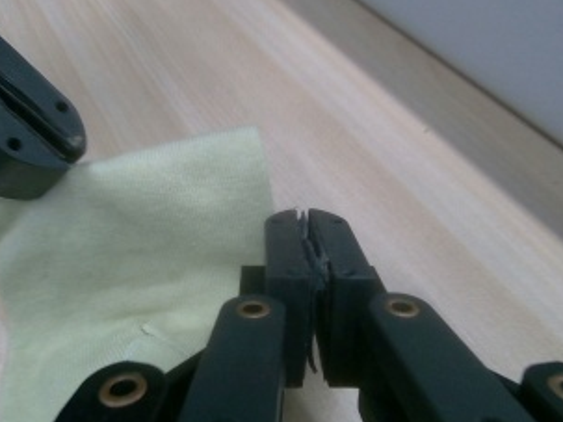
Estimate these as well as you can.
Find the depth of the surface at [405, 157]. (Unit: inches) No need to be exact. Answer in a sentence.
The surface at [405, 157] has a depth from the camera of 6 in.

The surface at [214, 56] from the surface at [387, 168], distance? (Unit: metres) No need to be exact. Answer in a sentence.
From the surface at [214, 56] to the surface at [387, 168] it is 0.10 m.

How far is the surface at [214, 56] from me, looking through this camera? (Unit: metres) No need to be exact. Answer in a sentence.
Looking through the camera, the surface at [214, 56] is about 0.19 m away.

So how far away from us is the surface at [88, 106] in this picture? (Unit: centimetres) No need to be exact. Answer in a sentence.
Looking through the camera, the surface at [88, 106] is about 17 cm away.

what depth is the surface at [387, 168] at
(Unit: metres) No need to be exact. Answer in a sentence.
Looking through the camera, the surface at [387, 168] is about 0.15 m away.

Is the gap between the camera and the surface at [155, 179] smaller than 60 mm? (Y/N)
N

